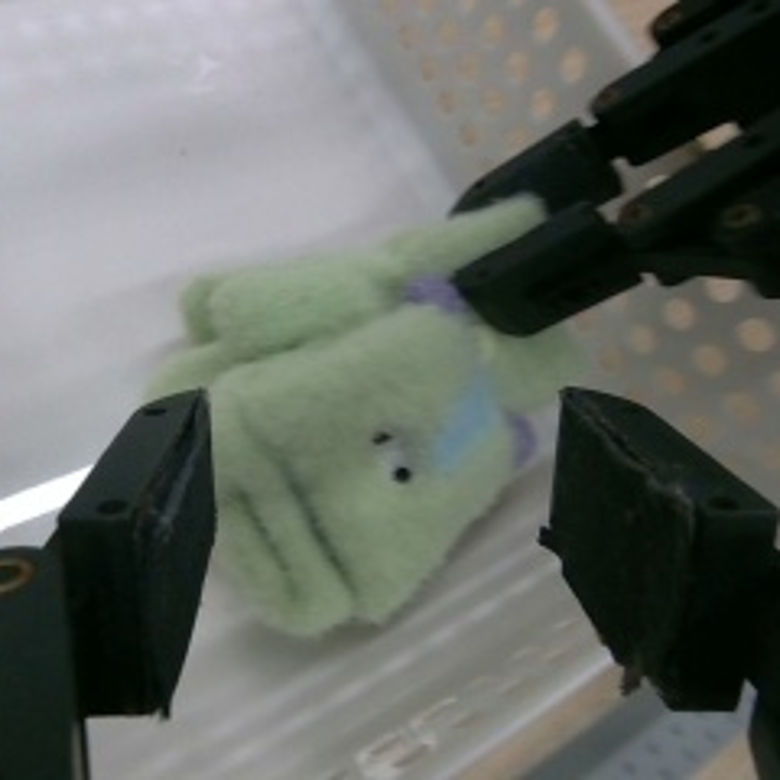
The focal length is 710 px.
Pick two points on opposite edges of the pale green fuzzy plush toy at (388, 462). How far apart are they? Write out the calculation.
Physical size ≈ 8.3 cm
Endpoints: (336, 255), (419, 582)
Apparent size = sqrt((419 - 336)^2 + (582 - 255)^2) = 337 px
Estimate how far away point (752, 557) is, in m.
0.069
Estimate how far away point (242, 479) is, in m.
0.157
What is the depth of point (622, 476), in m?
0.082
